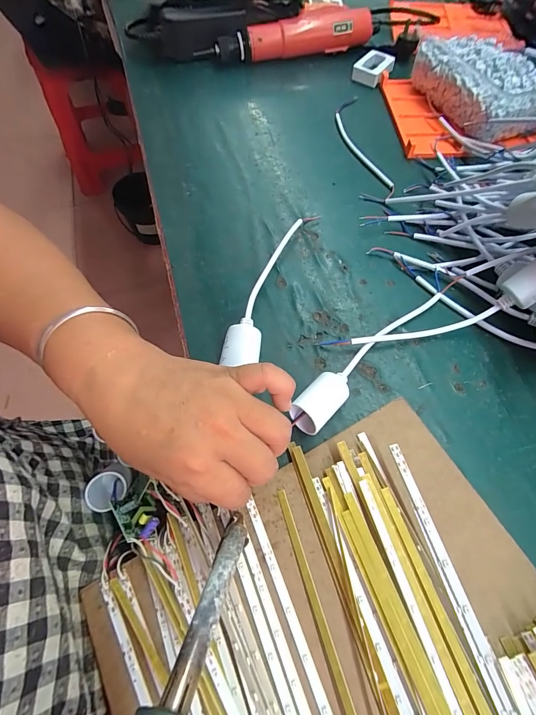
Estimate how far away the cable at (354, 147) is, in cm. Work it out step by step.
Endpoints: (349, 100), (390, 195)
Actual size ≈ 12.9 cm
Apparent size = √((390 − 349)² + (195 − 100)²) = 103 px
Focal length ≈ 340 px
Distance = focal length × actual size / apparent size = 340 × 12.9 / 103 = 42.6 cm
